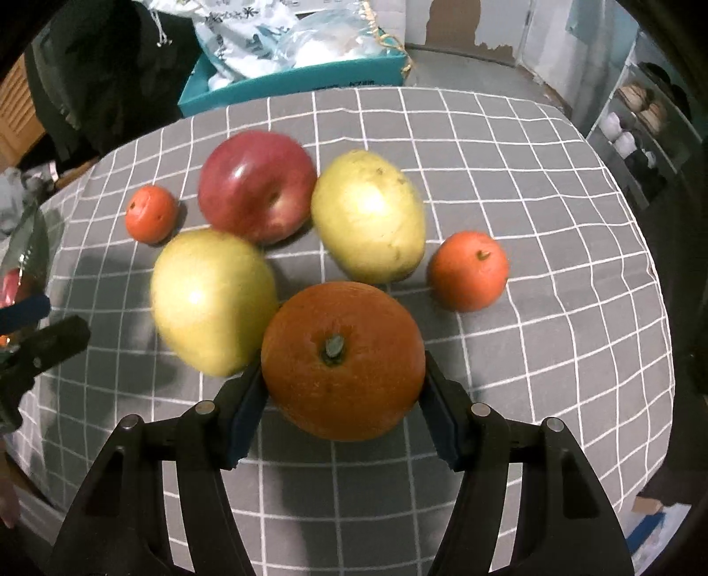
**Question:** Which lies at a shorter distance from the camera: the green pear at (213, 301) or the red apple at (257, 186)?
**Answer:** The green pear.

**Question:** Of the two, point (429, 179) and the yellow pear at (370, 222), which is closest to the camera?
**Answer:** The yellow pear at (370, 222).

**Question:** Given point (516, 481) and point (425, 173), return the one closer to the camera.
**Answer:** Point (516, 481).

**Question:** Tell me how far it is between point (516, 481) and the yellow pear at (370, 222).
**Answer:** 17.1 centimetres.

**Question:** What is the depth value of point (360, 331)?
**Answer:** 8.5 centimetres.

